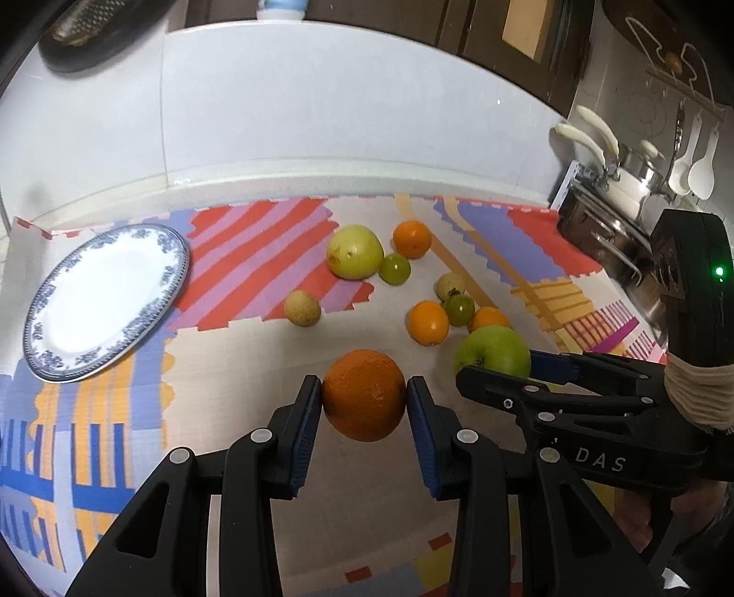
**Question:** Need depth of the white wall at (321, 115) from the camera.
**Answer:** 280mm

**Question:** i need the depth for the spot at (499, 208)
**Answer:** 453mm

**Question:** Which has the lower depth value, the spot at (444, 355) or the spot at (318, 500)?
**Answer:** the spot at (318, 500)

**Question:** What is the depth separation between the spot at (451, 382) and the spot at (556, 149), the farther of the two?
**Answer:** 210mm

